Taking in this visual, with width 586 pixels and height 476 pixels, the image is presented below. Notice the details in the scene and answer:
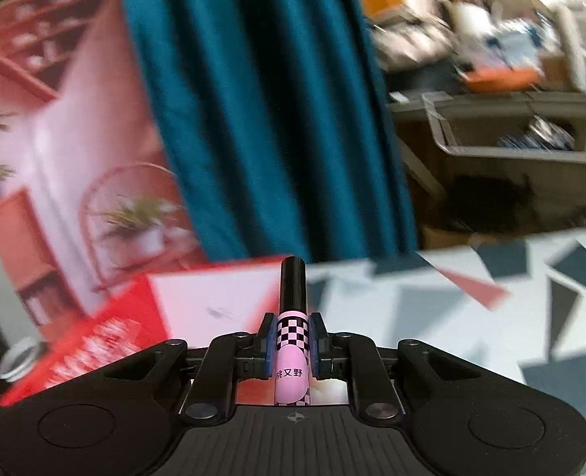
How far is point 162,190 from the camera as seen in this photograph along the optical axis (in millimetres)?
1042

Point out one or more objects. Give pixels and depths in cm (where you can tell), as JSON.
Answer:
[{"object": "slim pink tube", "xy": [291, 367]}, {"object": "table", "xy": [532, 311], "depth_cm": 28.2}, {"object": "red box", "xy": [114, 332], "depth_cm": 32.0}]

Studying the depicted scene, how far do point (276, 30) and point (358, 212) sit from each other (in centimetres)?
37.7

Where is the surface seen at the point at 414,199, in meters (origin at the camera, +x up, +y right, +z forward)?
(0.123, 0.384, 0.916)

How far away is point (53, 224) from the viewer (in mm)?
805

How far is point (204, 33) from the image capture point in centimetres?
41.6

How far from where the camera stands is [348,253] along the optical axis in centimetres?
59.5

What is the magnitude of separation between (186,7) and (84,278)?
0.918 m

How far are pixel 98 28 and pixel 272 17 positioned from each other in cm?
85.3

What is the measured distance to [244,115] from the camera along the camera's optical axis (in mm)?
488

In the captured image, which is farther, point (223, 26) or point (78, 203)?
point (78, 203)

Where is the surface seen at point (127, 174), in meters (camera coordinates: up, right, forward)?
(0.229, -0.581, 0.956)

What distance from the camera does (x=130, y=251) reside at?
3.258ft

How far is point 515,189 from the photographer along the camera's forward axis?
77.5cm

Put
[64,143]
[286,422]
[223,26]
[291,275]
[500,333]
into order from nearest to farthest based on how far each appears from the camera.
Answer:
[286,422]
[291,275]
[500,333]
[223,26]
[64,143]

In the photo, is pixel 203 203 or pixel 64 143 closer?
pixel 203 203

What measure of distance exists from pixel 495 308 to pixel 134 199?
3.533 ft

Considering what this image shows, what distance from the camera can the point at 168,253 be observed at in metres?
1.080
